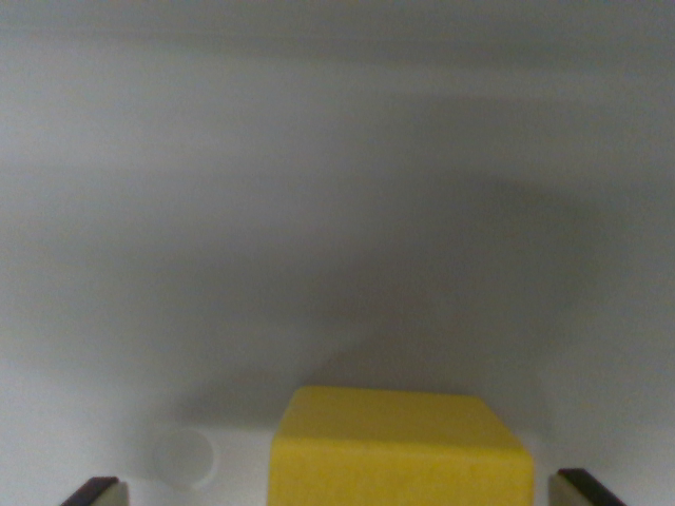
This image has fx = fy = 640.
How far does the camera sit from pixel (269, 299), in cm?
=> roughly 15.2 centimetres
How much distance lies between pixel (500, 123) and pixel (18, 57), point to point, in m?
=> roughly 0.112 metres
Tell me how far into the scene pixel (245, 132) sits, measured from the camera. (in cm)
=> roughly 15.1 centimetres
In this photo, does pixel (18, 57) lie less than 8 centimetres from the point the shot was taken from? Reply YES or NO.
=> NO
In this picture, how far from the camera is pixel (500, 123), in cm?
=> roughly 15.0 centimetres
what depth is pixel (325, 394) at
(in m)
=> roughly 0.145 metres
